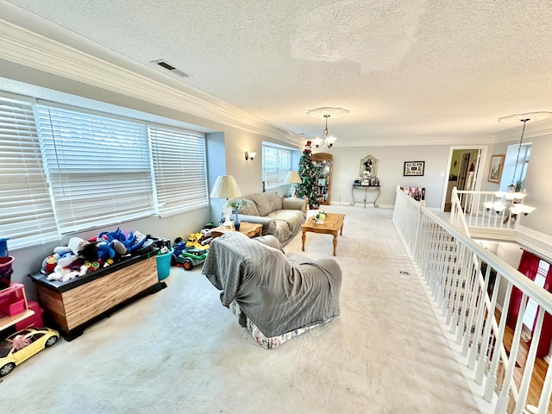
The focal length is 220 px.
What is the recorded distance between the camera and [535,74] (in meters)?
2.19

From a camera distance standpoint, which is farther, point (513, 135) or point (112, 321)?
point (513, 135)

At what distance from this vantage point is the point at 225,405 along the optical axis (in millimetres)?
1413

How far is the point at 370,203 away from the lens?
8148 mm

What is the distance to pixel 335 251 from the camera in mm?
3723

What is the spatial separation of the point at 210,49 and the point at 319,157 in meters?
6.91

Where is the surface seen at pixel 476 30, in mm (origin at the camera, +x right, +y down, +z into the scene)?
(1347, -1184, 1503)

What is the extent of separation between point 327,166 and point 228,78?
6.46 metres

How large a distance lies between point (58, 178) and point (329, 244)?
3.93 metres

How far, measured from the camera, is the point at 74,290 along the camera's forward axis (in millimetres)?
1931

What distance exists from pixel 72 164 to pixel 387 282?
12.9ft

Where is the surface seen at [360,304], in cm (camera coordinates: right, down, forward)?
(93, 106, 245)

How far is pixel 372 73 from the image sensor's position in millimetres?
2232

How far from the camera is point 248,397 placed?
1467 millimetres

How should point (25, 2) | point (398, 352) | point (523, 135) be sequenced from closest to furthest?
point (25, 2) → point (398, 352) → point (523, 135)

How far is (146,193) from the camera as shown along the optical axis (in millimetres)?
3223

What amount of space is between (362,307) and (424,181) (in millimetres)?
6560

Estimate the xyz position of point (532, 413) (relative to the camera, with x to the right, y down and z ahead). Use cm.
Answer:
(170, 137, 148)

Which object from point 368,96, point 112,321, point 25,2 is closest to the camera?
point 25,2

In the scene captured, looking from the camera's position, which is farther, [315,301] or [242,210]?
[242,210]

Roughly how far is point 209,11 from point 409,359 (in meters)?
2.81

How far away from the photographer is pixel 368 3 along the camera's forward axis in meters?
1.26
